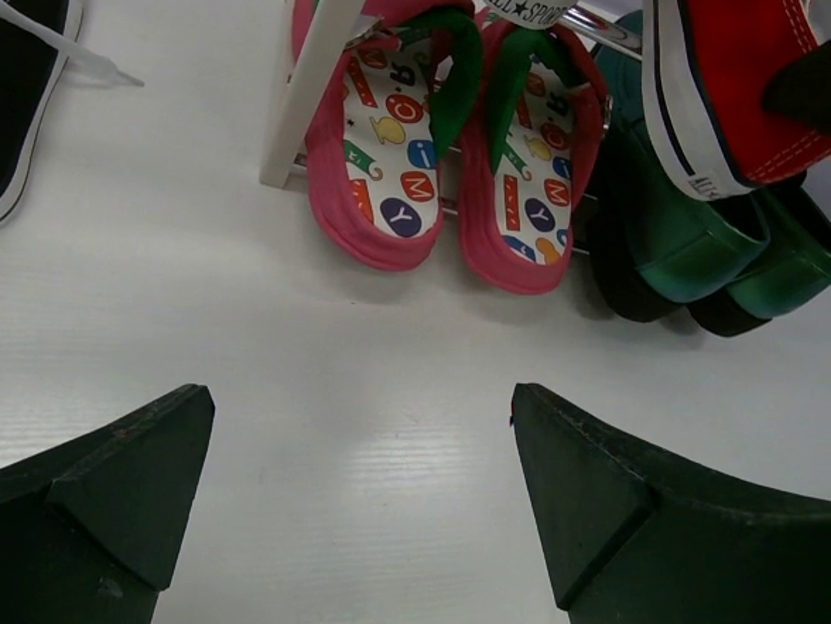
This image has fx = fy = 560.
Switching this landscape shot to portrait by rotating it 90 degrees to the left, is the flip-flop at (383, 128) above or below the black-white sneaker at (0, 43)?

above

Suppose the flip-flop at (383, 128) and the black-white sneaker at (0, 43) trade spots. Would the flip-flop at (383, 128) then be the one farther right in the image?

no

